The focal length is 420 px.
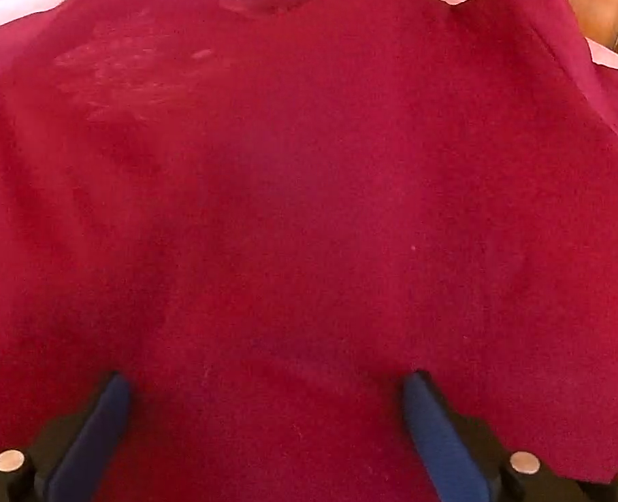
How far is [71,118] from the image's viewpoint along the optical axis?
17.2 centimetres

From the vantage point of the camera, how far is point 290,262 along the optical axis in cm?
13.2

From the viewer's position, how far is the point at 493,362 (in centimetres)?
11.7

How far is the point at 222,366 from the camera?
0.110 metres

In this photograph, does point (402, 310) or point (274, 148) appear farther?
point (274, 148)

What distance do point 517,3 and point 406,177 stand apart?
0.200 metres

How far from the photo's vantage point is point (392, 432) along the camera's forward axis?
0.102 metres

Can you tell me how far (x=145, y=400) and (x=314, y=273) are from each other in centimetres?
6.3

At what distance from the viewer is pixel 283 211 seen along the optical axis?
0.144 meters

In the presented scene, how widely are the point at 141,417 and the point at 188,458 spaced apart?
18 mm

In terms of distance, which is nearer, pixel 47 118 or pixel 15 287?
pixel 15 287

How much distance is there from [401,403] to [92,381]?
8.6cm

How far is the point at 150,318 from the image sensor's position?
11.7cm

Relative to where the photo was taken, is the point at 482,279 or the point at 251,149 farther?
the point at 251,149

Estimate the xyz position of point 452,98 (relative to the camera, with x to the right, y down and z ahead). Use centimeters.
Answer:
(7.1, -7.4, 18.8)

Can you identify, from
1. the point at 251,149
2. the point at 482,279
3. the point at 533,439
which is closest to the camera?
the point at 533,439

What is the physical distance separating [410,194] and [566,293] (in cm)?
6.9

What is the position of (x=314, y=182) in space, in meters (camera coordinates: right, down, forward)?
(0.002, -0.025, 0.151)

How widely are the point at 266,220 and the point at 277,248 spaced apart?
0.47 inches

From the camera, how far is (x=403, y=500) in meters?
0.090

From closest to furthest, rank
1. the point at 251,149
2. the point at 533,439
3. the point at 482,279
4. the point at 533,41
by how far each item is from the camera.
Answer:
the point at 533,439
the point at 482,279
the point at 251,149
the point at 533,41

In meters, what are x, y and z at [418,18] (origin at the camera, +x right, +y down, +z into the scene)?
(0.071, -0.144, 0.228)

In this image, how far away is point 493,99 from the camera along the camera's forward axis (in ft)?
0.633
